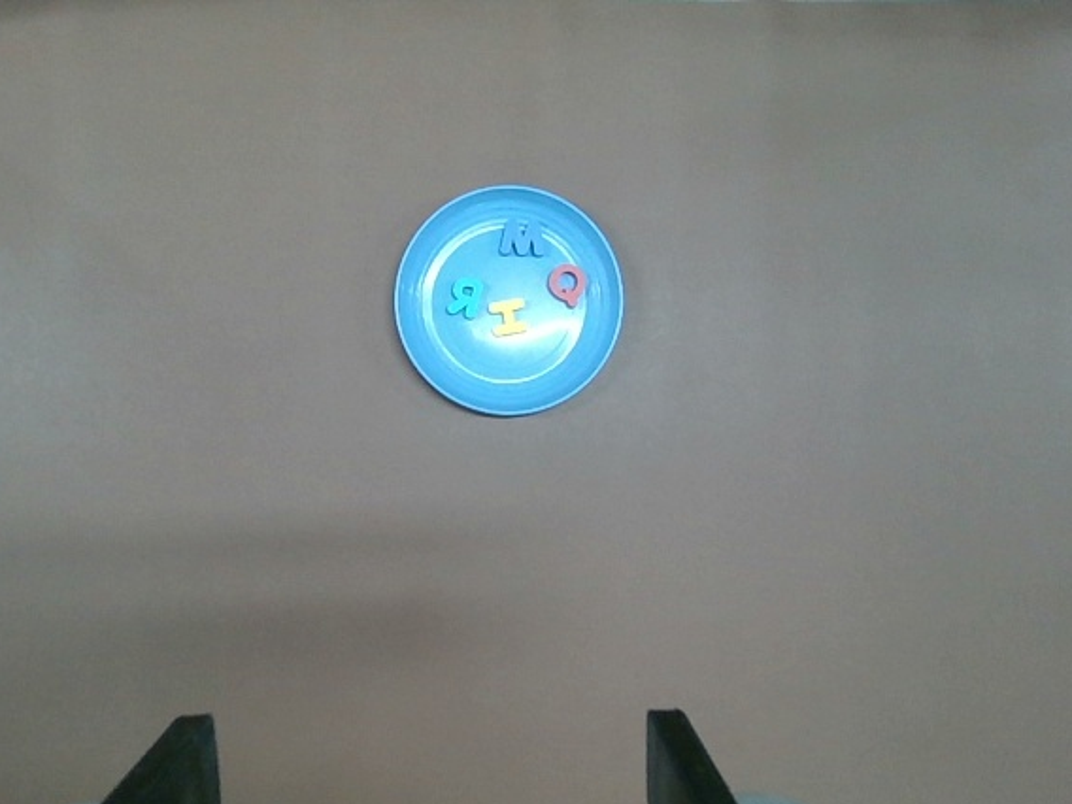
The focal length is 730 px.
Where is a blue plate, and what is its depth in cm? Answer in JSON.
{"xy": [510, 372], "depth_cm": 65.0}
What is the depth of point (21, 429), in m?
0.655
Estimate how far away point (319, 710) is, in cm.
66.7
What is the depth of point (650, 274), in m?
0.652
